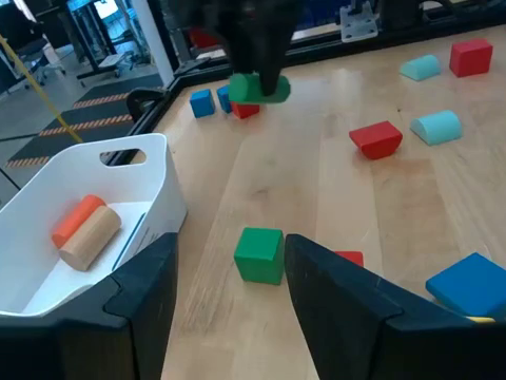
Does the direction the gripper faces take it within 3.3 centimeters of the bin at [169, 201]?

no

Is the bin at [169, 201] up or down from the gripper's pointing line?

To aim directly at the bin at [169, 201], the end effector must shift, in its own frame, down.

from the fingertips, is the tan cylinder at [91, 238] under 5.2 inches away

no

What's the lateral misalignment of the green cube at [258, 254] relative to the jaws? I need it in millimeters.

I'd say 29 millimeters to the right.

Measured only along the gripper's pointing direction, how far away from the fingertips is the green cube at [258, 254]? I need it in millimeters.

The green cube at [258, 254]: 116 millimeters.

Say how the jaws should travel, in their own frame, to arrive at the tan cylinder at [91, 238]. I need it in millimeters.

Move the gripper 116 millimeters to the left, 94 millimeters down and 191 millimeters forward.

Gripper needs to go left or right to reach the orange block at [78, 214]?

That's left.

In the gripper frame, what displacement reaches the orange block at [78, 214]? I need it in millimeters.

In the gripper's frame, the offset from the fingertips to the orange block at [78, 214] is 138 millimeters to the left, 85 millimeters down and 225 millimeters forward.

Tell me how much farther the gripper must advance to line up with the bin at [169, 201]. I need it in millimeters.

That'd be 192 millimeters.

